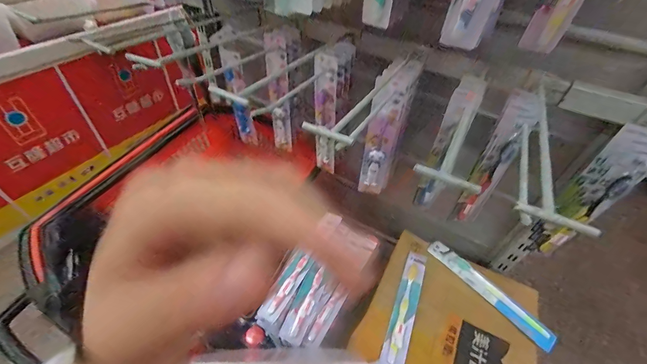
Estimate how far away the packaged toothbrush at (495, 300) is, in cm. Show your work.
Edge pixels: (431, 243), (553, 347)
Physical size across the view ≈ 30.2 cm
Apparent size = √((553 − 431)² + (347 − 243)²) = 160 px
Focal length ≈ 290 px
Depth = focal length × physical size ÷ apparent size = 290 × 30.2 ÷ 160 = 54.7 cm
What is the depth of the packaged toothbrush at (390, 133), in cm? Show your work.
Edge pixels: (403, 61), (363, 192)
Physical size across the view ≈ 21.1 cm
Apparent size = √((403 − 363)² + (192 − 61)²) = 137 px
Depth = focal length × physical size ÷ apparent size = 290 × 21.1 ÷ 137 = 44.7 cm
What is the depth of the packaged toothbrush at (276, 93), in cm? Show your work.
Edge pixels: (274, 30), (282, 148)
Physical size across the view ≈ 21.8 cm
Apparent size = √((282 − 274)² + (148 − 30)²) = 118 px
Depth = focal length × physical size ÷ apparent size = 290 × 21.8 ÷ 118 = 53.6 cm
